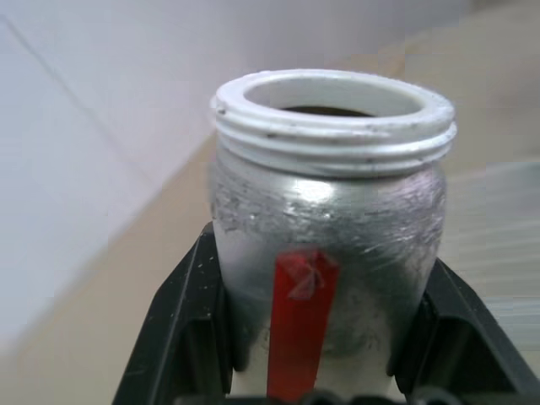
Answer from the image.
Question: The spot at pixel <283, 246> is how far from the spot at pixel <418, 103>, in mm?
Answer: 37

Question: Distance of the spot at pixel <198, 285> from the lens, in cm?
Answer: 6.4

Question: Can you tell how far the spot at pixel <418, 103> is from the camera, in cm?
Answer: 6.2

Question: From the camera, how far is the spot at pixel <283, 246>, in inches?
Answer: 2.2

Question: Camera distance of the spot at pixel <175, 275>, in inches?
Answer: 2.7

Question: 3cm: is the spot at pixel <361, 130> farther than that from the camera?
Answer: yes

